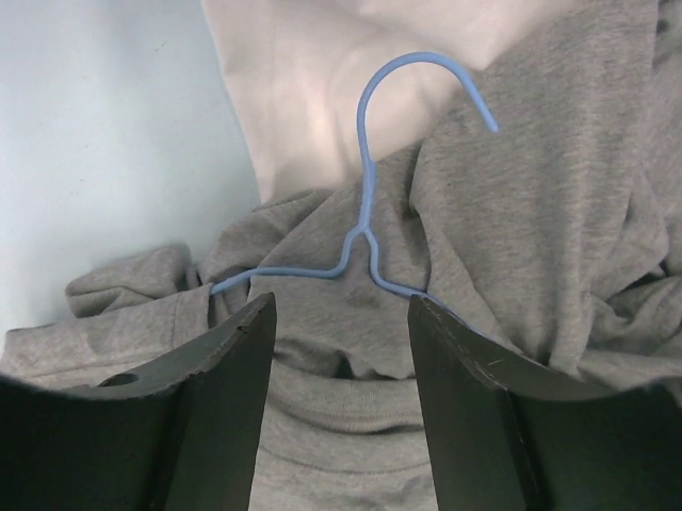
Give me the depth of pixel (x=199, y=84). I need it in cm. about 25 centimeters
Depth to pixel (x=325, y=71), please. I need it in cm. about 21 centimeters
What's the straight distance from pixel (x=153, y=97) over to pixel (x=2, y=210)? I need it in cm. about 13 centimeters
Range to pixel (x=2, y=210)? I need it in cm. about 28 centimeters
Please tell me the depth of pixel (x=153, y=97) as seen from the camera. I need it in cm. about 26 centimeters
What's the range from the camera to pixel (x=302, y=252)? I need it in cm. about 20 centimeters
